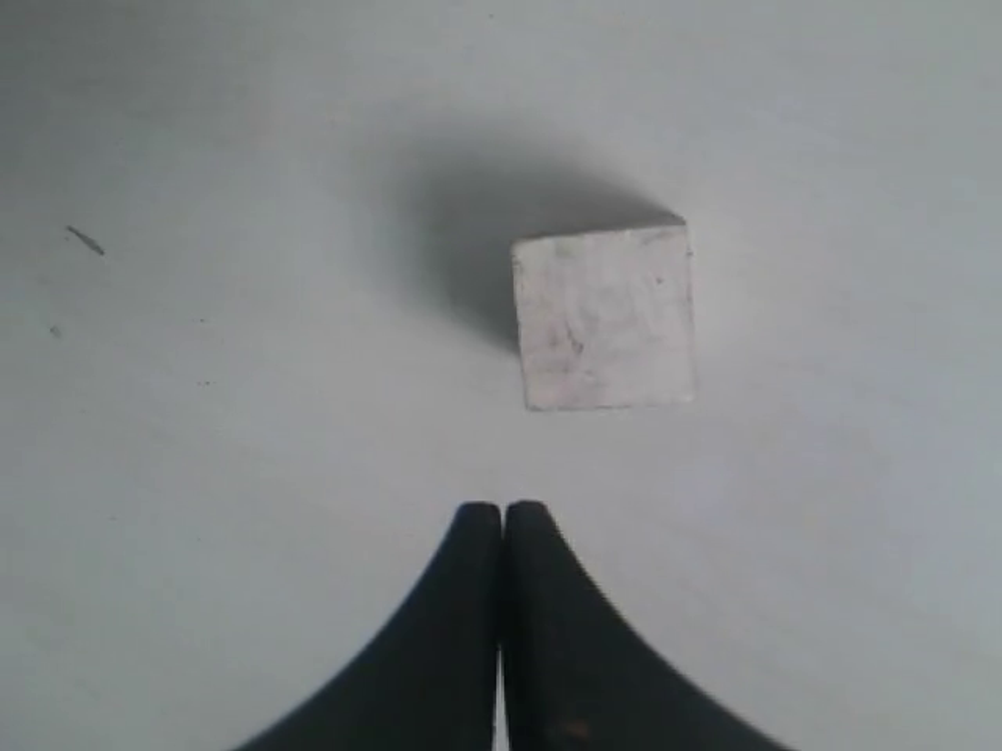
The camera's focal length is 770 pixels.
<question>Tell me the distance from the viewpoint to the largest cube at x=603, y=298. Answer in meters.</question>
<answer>0.168</answer>
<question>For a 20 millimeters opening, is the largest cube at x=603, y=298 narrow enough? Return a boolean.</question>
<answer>False</answer>
